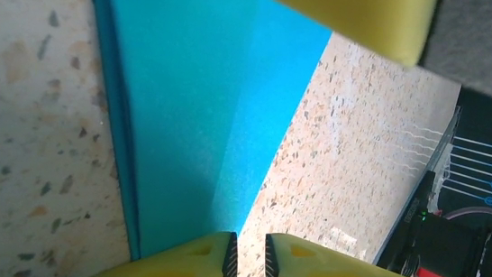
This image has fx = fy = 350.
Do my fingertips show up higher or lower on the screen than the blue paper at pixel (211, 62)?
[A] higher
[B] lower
B
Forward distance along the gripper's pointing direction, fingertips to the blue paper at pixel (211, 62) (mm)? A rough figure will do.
6 mm
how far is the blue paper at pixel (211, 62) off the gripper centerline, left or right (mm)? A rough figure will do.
left by 9 mm
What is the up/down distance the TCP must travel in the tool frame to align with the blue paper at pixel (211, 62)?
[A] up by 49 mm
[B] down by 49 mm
A
